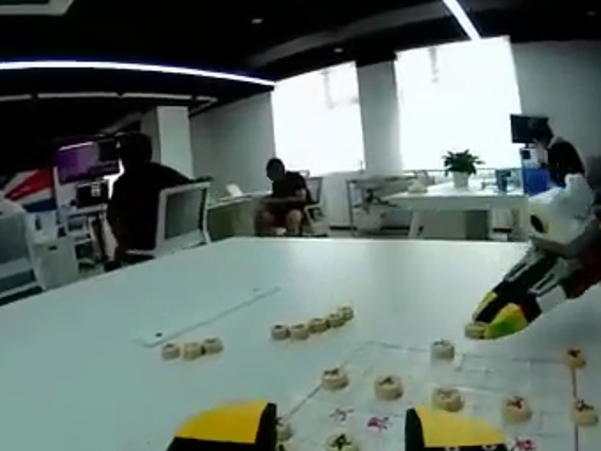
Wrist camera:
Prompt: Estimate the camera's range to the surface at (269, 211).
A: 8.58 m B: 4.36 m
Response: B

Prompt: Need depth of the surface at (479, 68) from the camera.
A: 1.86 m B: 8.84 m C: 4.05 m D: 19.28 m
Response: C

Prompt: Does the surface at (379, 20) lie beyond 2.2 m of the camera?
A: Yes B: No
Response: A

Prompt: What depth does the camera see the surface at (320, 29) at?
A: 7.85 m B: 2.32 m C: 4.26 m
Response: C

